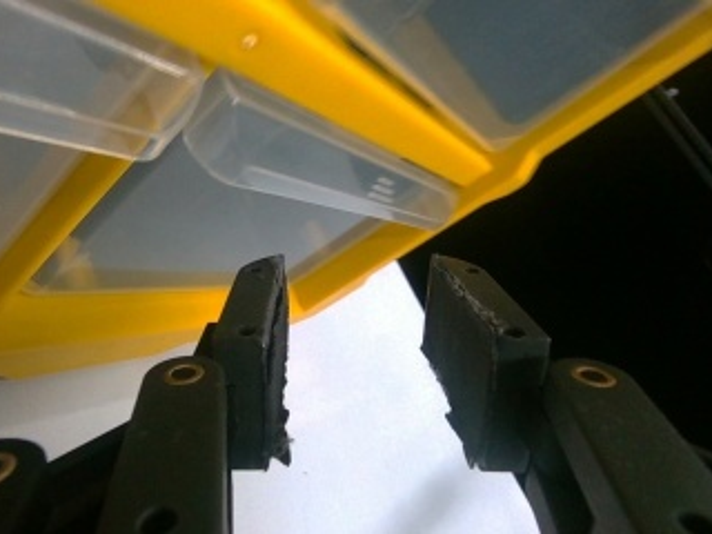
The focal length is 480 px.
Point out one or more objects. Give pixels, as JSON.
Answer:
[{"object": "clear drawer handle", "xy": [323, 156]}]

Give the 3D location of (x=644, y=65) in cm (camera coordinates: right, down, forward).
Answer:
(8.2, -5.8, 14.5)

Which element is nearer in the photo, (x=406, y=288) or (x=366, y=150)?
(x=366, y=150)

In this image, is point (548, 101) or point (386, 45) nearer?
point (386, 45)

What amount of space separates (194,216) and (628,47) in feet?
0.425

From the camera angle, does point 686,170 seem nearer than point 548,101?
No

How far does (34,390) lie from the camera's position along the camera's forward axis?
128 mm

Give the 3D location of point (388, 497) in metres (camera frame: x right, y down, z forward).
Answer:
(0.015, 0.109, 0.230)

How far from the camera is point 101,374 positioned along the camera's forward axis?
0.146m

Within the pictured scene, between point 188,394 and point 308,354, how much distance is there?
7.05 inches

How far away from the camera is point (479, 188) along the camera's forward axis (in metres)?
0.174

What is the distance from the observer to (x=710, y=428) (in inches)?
36.18

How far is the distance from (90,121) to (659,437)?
82 millimetres

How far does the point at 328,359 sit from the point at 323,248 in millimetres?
81

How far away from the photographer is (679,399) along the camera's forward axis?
36.80 inches

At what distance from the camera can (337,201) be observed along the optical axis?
0.408 feet

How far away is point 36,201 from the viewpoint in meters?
0.089

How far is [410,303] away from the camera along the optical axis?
369 millimetres
